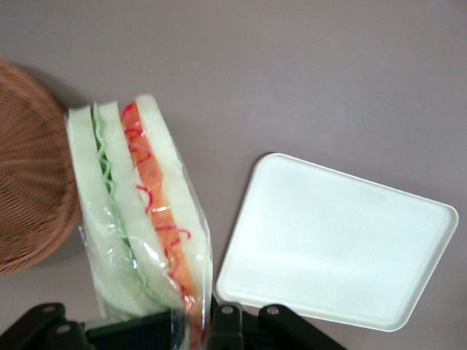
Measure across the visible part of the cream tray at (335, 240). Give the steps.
True span ≈ 26.8 cm
Edges: (316, 318), (360, 177)
Span in the image = √((360 - 316)² + (318 - 177)²) = 148 px
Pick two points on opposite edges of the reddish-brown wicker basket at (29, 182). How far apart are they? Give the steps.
True span ≈ 23.0 cm
Edges: (40, 84), (40, 260)
Span in the image = 260 - 84 = 176 px
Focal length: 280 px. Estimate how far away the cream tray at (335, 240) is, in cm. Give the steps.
Depth = focal length × true span / span in the image = 280 × 26.8 / 148 = 50.7 cm
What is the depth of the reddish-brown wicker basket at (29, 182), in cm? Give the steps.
Depth = focal length × true span / span in the image = 280 × 23.0 / 176 = 36.6 cm
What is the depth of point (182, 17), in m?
0.38
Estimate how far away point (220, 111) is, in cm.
41.3
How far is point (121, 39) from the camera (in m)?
0.38
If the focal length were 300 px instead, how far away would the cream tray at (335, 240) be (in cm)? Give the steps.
Depth = focal length × true span / span in the image = 300 × 26.8 / 148 = 54.3 cm
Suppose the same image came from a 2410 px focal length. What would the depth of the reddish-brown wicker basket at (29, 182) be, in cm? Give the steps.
Depth = focal length × true span / span in the image = 2410 × 23.0 / 176 = 314.9 cm
